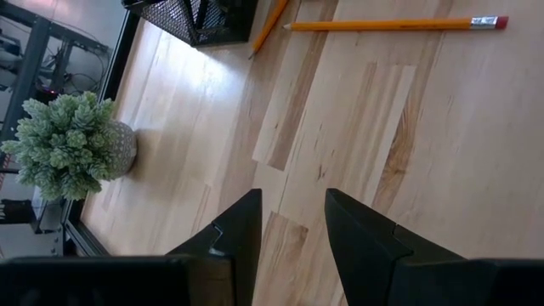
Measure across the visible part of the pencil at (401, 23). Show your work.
Physical size: about 18.3 cm
Edge pixels: (284, 26), (506, 22)
Size in the image = sqrt((506 - 284)^2 + (26 - 22)^2) = 222 px
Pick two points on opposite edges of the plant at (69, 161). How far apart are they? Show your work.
Physical size: about 13.7 cm
Edge pixels: (61, 95), (75, 199)
Size in the image = sqrt((75 - 61)^2 + (199 - 95)^2) = 105 px
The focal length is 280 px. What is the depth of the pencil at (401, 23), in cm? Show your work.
Distance = focal length * physical size / size in the image = 280 * 18.3 / 222 = 23.1 cm
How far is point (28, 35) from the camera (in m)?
2.543
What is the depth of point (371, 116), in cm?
22.1
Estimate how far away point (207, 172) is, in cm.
32.3
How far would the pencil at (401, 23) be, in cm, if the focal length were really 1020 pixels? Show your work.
Distance = focal length * physical size / size in the image = 1020 * 18.3 / 222 = 84.1 cm
